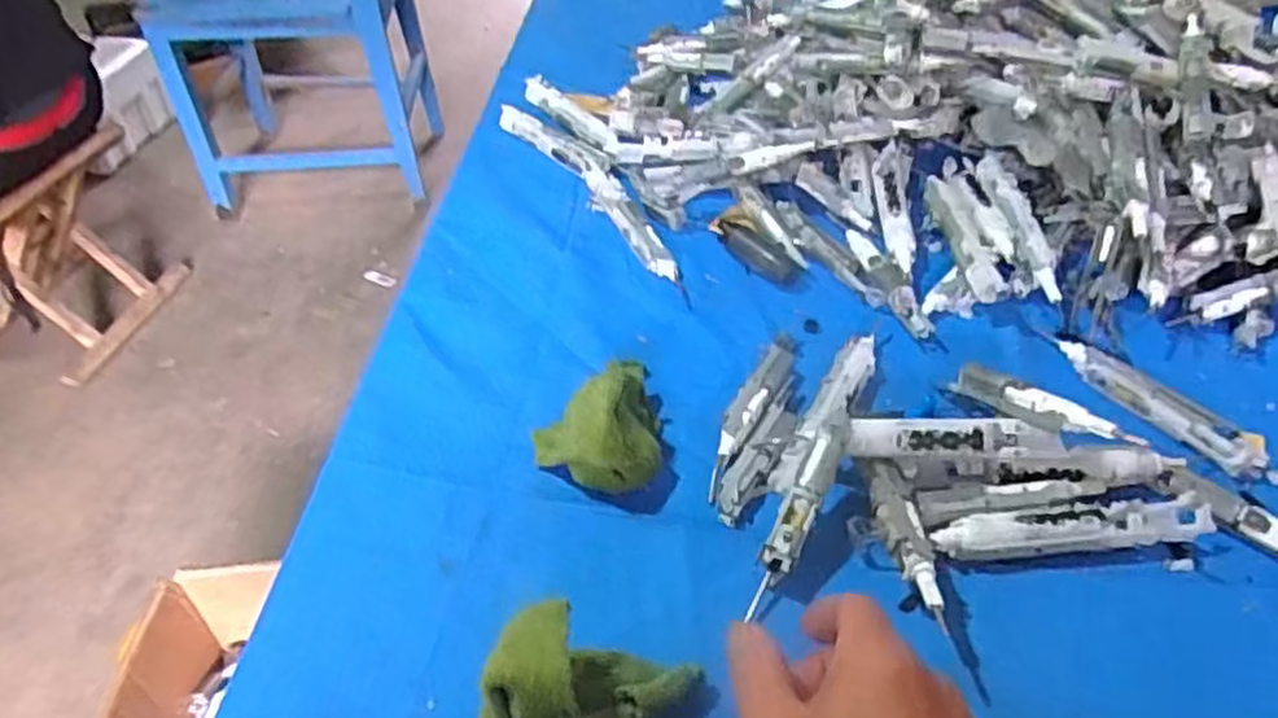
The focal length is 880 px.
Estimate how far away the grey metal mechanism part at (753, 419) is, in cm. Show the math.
Opposite edges: (796, 341), (715, 510)
Real size ≈ 11.3 cm
Size in pixels = √((796 - 715)² + (510 - 341)²) = 187 px
Distance = focal length × real size / size in pixels = 880 × 11.3 / 187 = 53.2 cm
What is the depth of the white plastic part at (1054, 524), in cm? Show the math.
Opposite edges: (931, 542), (1213, 517)
Real size ≈ 14.8 cm
Size in pixels = √((1213 - 931)² + (542 - 517)²) = 283 px
Distance = focal length × real size / size in pixels = 880 × 14.8 / 283 = 46.0 cm
